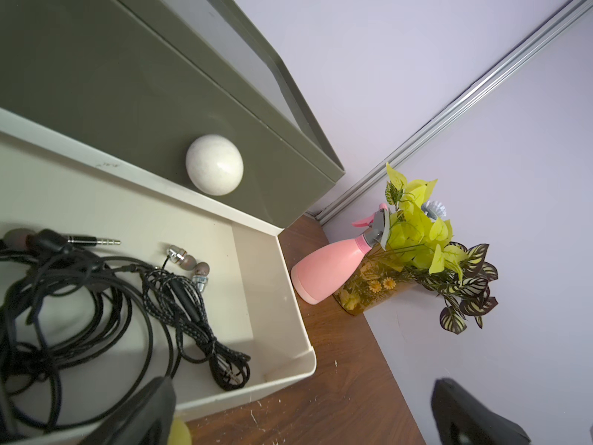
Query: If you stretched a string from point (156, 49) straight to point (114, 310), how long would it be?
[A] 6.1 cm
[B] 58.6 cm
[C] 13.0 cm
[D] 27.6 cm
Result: [C] 13.0 cm
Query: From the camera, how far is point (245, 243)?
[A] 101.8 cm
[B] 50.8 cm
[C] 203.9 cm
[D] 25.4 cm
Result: [D] 25.4 cm
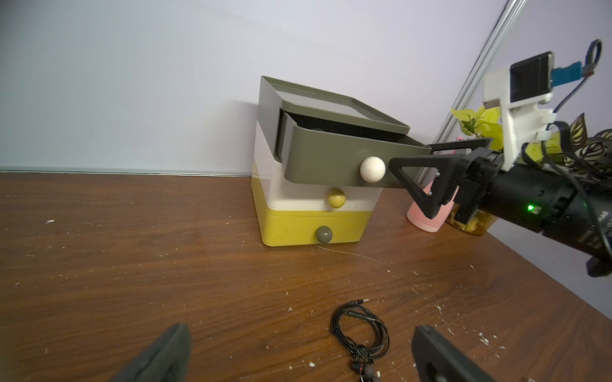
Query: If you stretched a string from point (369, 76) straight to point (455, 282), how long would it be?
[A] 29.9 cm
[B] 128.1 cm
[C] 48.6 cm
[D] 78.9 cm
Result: [C] 48.6 cm
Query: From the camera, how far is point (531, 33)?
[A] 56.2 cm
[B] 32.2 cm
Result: [A] 56.2 cm
